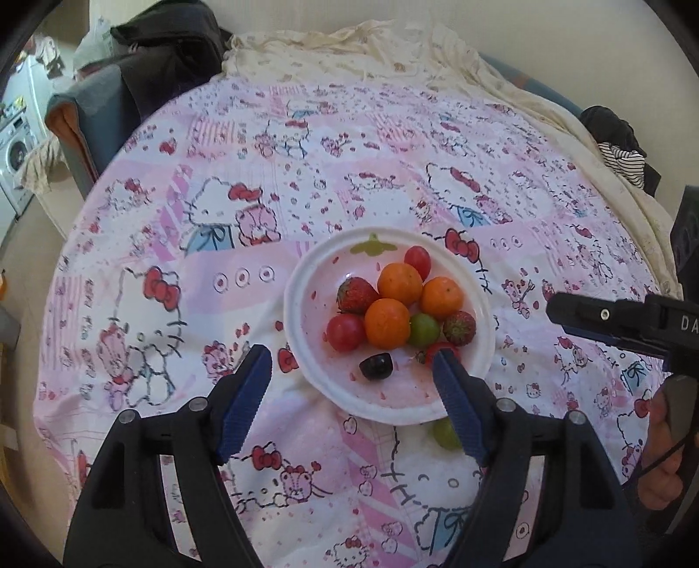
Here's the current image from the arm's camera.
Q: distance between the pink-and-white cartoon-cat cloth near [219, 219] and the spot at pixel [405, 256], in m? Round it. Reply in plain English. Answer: Around 0.20 m.
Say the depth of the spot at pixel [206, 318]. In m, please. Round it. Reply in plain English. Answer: The depth is 0.21 m.
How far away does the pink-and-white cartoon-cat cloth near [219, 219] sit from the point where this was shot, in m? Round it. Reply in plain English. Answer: Looks like 0.26 m.
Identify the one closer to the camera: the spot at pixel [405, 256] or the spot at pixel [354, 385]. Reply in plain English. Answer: It's the spot at pixel [354, 385].
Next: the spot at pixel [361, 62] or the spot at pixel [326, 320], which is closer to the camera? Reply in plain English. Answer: It looks like the spot at pixel [326, 320] is nearer.
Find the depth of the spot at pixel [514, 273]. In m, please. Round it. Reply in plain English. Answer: The depth is 0.29 m.
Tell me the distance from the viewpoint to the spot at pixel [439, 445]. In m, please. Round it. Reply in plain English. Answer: The spot at pixel [439, 445] sits about 0.18 m away.
